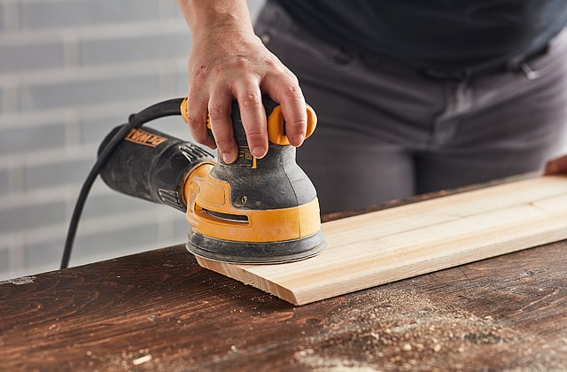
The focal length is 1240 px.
Operator: Could you tell me the width of the sander vent slot at x=228, y=216?
Robot: 0.6 centimeters
